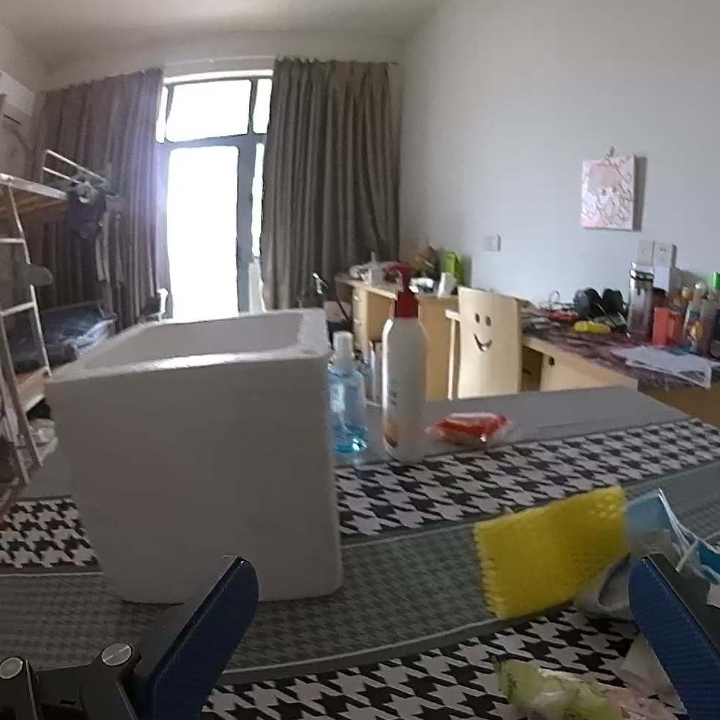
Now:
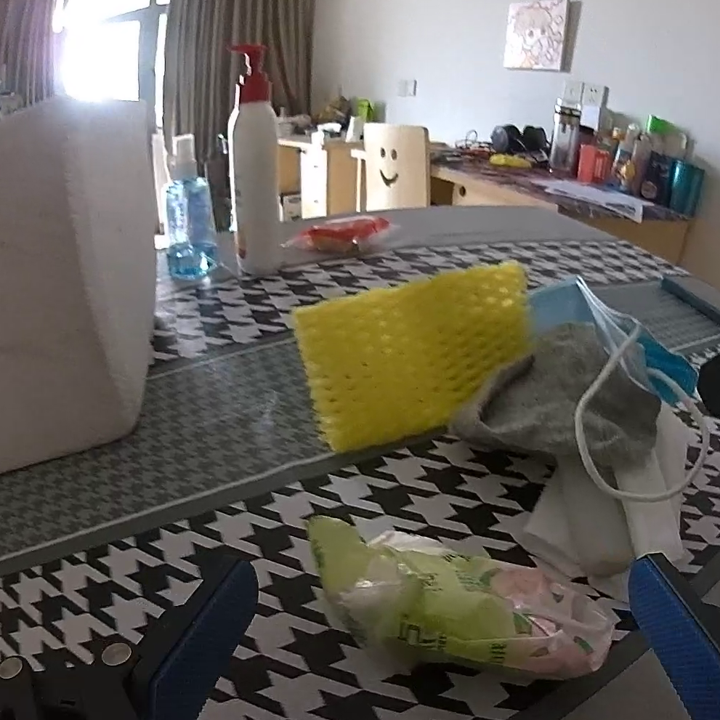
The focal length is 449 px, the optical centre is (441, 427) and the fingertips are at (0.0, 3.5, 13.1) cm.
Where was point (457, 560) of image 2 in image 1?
[585, 683]
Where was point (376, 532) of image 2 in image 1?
[535, 668]
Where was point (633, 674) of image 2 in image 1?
out of view
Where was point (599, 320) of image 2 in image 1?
[674, 527]
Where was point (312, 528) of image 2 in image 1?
[503, 666]
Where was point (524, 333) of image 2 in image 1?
[623, 537]
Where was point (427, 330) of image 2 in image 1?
[561, 539]
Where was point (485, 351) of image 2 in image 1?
[597, 550]
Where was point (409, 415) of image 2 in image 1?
[549, 595]
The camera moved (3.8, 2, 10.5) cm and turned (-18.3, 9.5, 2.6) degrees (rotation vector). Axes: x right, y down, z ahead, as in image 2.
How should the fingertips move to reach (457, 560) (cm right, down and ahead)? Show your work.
Match in image 1: (585, 683)
Lens distortion: too large to triangulate
Depth ≈ 11.8 cm
Right of the camera = (x - centre x) * depth / focal length = (457 - 441) * 11.8 / 449 = 0.4 cm
Down from the camera = (y - centre y) * depth / focal length = (560 - 427) * 11.8 / 449 = 3.5 cm
Offset = (right, down, depth) - fingertips = (0.4, 3.5, 11.8) - (0.0, 3.5, 13.1) = (0.4, 0.0, -1.3) cm
Is that point where the fingertips would close? yes
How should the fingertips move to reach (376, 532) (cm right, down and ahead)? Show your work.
Match in image 1: (535, 668)
Lens distortion: too large to triangulate
Depth ≈ 16.0 cm
Right of the camera = (x - centre x) * depth / focal length = (376 - 441) * 16.0 / 449 = -2.3 cm
Down from the camera = (y - centre y) * depth / focal length = (532 - 427) * 16.0 / 449 = 3.7 cm
Offset = (right, down, depth) - fingertips = (-2.3, 3.7, 16.0) - (0.0, 3.5, 13.1) = (-2.3, 0.2, 2.9) cm
Is that point where the fingertips would close? no
